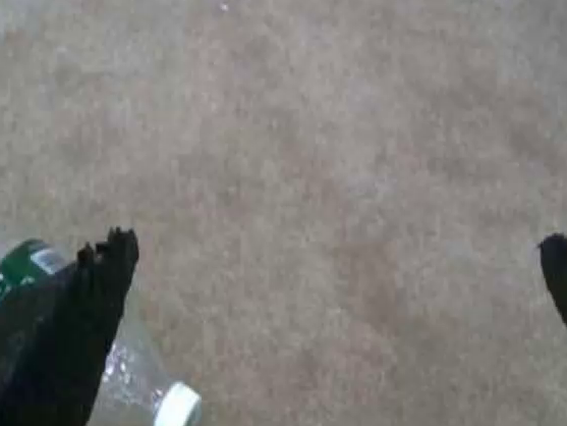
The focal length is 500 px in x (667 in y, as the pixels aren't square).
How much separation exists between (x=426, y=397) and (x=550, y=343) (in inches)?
4.26

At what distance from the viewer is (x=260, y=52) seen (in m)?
0.54

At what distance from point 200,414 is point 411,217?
0.723 feet

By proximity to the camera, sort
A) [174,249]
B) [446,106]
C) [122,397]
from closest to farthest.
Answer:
[122,397] < [174,249] < [446,106]

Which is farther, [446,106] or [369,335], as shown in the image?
[446,106]

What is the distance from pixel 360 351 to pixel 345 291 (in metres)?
0.04

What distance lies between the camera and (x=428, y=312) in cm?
38.4

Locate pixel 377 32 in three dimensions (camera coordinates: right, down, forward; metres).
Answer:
(0.106, -0.153, 0.563)

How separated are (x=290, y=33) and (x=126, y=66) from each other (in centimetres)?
17.9

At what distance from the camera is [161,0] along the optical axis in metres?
0.59

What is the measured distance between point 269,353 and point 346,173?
155 millimetres

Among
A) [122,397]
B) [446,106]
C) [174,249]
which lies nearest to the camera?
[122,397]

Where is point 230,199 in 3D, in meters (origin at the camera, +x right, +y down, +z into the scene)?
(-0.047, -0.009, 0.442)

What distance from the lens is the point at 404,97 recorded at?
50.9 centimetres

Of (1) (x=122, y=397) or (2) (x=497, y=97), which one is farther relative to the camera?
(2) (x=497, y=97)

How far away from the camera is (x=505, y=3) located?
59.4 centimetres

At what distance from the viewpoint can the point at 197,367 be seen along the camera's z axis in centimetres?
36.1

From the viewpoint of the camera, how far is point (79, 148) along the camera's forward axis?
0.47 m

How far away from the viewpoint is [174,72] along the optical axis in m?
0.53

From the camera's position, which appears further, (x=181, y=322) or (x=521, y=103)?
(x=521, y=103)

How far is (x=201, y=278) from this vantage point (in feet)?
1.31

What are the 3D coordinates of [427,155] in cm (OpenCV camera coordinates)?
(13.7, -4.1, 46.9)

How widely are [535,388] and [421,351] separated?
8.5cm
